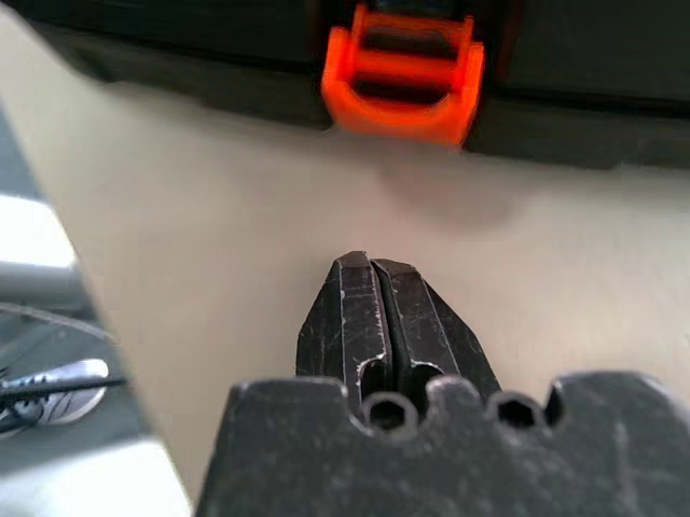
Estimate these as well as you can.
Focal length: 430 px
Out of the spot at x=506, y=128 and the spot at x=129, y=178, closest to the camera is the spot at x=506, y=128.
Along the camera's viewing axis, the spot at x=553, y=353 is 95 mm out.
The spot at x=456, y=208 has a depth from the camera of 108 mm.
